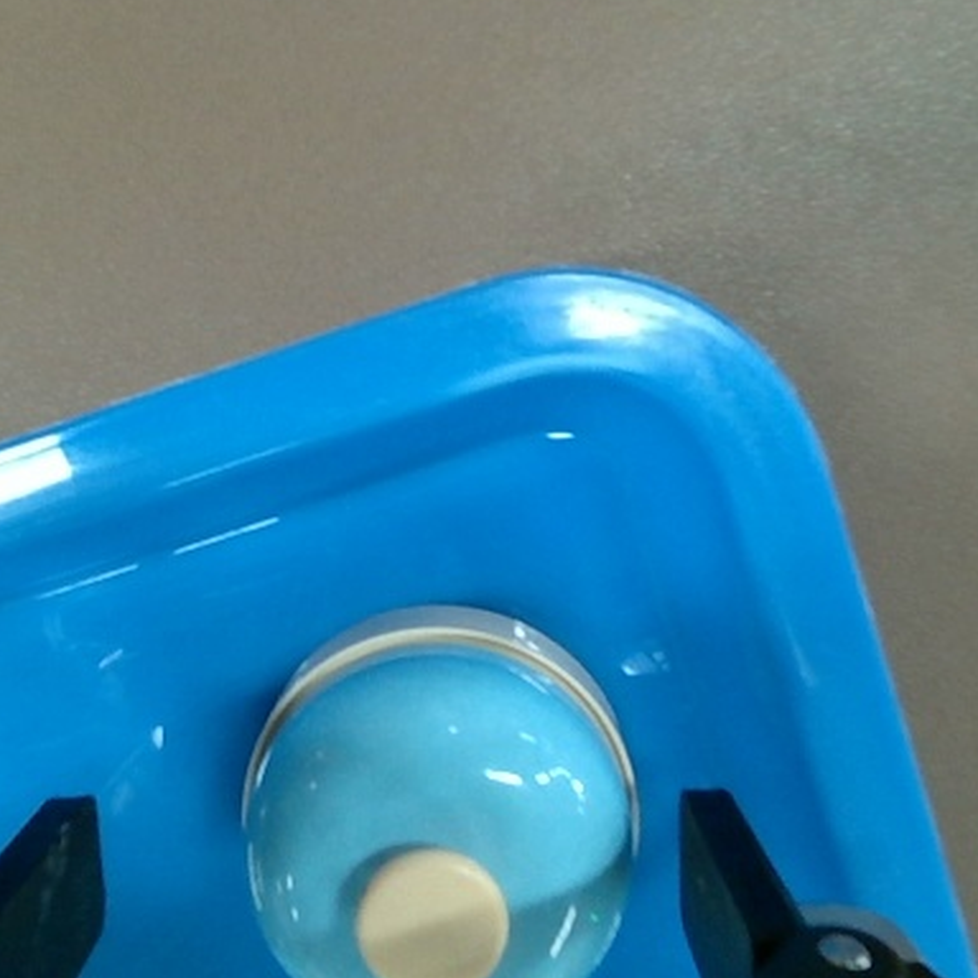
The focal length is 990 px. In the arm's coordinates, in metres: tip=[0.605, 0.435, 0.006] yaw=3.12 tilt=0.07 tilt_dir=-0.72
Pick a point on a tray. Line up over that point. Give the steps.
Tray: pixel (77, 607)
Where the gripper would land: (389, 810)
Gap right in the image ≈ -0.053 m
Gap up in the image ≈ 0.034 m
Image right, in the arm's axes = (cos(yaw), sin(yaw)) = (cos(3.12), sin(3.12)) = (-1.000, 0.022)
Image up, in the arm's axes = (-sin(yaw), cos(yaw)) = (-0.022, -1.000)
Move = gap right × image right + gap up × image up = -0.053 × (-1.000, 0.022) + 0.034 × (-0.022, -1.000) = (0.052, -0.035) m
New position = tip + move = (0.605, 0.435) + (0.052, -0.035) = (0.657, 0.400) m
Distance to move = √(0.052² + (-0.035)²) = 0.063 m
Lined up to begin with (within 0.02 m)? 0.063 ≥ 0.02, so no
